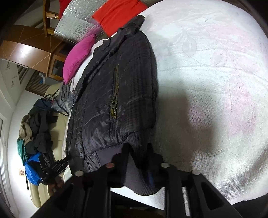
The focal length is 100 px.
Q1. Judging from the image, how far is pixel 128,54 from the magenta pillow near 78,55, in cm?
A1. Approx. 59.2 cm

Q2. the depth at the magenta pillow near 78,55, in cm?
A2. Approx. 53.5 cm

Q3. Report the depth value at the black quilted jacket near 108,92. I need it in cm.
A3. Approx. 19.4 cm

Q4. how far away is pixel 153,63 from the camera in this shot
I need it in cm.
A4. Approx. 16.2 cm

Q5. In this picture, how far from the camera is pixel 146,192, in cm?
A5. Approx. 9.9 cm

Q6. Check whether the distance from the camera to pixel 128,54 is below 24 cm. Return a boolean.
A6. True

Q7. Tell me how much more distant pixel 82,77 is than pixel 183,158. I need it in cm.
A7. Approx. 28.7 cm

